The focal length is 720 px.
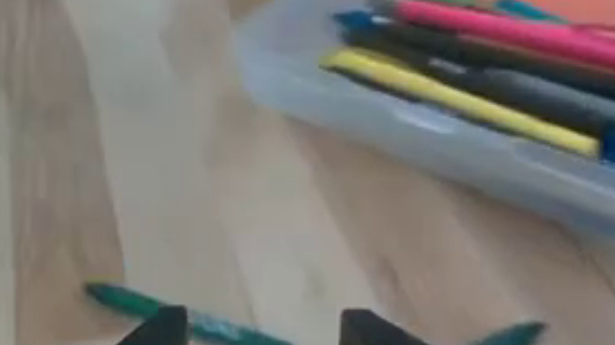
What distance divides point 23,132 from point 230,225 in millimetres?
137

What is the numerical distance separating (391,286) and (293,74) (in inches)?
4.15

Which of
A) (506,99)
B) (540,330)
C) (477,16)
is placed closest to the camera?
(540,330)

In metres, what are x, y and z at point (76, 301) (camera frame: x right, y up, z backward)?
(-0.090, -0.051, -0.274)

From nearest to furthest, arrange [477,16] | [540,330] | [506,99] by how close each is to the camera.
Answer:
[540,330], [506,99], [477,16]

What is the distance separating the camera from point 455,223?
29.3 cm

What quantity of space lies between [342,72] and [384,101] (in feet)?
0.206

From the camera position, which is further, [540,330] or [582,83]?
[582,83]

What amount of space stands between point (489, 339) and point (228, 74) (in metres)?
0.201

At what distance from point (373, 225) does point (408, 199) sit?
0.021 meters

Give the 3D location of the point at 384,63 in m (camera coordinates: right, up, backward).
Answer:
(0.034, 0.050, -0.347)

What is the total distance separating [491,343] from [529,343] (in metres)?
0.013

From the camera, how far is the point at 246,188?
0.317 meters

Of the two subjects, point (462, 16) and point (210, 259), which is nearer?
point (210, 259)

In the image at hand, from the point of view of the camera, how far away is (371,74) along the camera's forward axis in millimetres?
345

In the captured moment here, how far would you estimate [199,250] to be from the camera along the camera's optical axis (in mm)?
291

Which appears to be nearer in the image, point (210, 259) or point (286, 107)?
point (210, 259)

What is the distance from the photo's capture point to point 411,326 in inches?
10.17

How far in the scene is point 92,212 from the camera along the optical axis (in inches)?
12.28

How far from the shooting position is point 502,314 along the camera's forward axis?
26.0 centimetres

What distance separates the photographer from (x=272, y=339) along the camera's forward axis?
251 mm

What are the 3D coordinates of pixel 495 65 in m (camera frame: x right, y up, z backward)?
(0.080, 0.046, -0.336)

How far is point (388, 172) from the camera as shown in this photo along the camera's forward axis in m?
0.318
